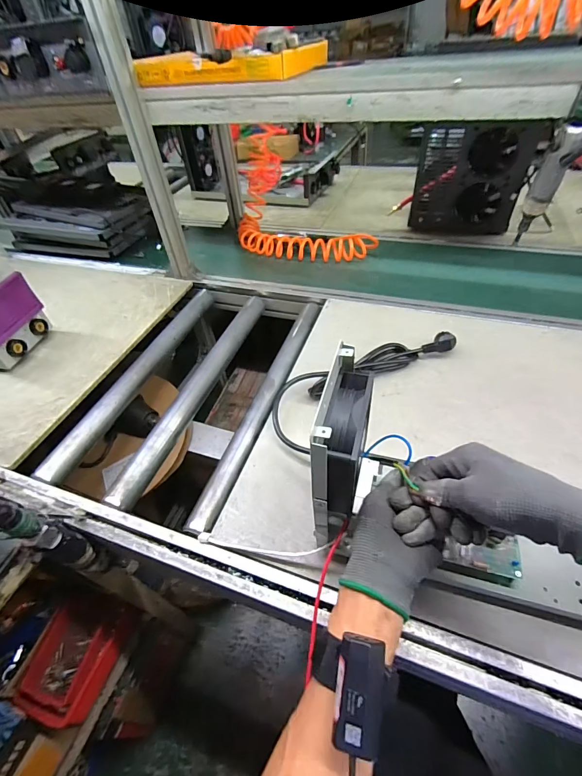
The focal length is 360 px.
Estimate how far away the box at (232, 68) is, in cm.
70.2
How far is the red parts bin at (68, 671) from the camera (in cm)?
70.4
